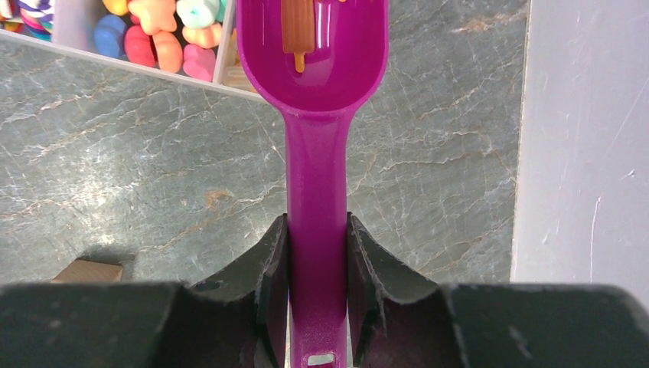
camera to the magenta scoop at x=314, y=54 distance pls 133 mm or so.
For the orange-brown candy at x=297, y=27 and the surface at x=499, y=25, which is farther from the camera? Farther: the surface at x=499, y=25
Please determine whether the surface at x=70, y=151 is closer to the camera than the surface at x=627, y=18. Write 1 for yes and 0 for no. 1
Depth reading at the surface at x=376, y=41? It's about 132 mm away.
